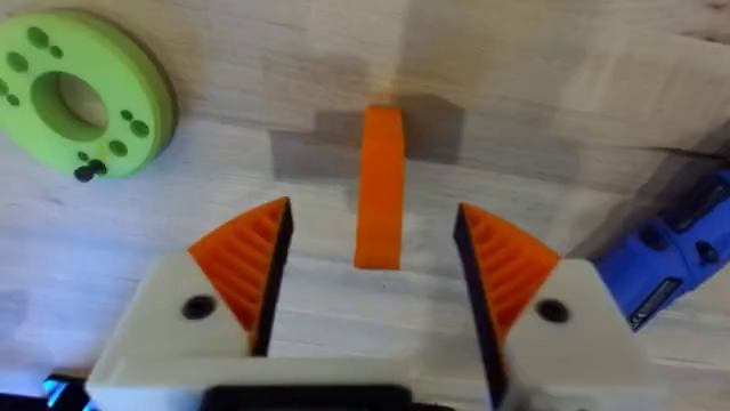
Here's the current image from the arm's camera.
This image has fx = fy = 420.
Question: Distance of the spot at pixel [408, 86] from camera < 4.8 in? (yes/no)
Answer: no

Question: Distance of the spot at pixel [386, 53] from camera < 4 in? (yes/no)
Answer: no

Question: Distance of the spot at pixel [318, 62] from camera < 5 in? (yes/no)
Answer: no

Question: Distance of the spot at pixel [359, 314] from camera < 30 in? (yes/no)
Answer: yes

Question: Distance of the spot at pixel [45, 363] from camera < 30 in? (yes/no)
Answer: yes

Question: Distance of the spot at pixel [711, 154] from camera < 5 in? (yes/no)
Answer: no

